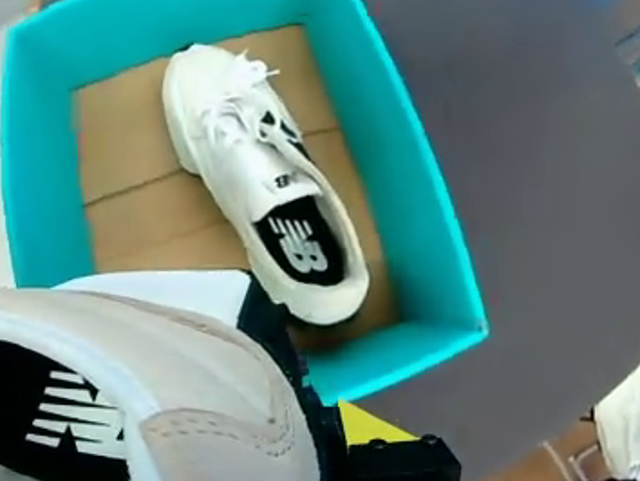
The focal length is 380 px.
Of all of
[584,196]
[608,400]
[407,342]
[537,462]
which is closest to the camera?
[407,342]

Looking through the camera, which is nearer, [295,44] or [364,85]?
[364,85]

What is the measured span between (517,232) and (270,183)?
31.1 cm

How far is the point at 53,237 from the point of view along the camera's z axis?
0.26 meters

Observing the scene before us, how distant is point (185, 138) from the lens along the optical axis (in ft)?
0.97

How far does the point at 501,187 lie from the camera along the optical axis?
41.8 cm

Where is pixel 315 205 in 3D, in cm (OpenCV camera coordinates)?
(-0.4, -2.9, 31.7)

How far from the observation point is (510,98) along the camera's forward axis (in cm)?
44.1

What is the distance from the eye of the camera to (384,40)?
421 millimetres

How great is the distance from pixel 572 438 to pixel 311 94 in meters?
1.68

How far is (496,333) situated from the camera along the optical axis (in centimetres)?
39.2

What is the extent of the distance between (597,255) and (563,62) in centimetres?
30.9

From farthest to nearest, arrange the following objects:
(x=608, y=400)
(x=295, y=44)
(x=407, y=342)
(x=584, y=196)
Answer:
(x=608, y=400) → (x=584, y=196) → (x=295, y=44) → (x=407, y=342)

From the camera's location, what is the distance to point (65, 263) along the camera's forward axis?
0.27 meters

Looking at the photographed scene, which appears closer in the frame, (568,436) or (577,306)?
(577,306)

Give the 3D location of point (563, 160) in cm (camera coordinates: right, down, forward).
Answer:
(33.5, -11.4, 44.2)

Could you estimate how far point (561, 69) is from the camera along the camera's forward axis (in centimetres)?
47.1

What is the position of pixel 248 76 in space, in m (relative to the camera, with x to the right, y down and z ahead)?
(-0.059, -0.138, 0.297)

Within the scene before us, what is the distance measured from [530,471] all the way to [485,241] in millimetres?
1346

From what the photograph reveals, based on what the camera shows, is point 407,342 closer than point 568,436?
Yes

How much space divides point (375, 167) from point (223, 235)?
6.10 inches

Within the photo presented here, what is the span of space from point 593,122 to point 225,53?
0.54 meters

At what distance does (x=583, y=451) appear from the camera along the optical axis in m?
1.20
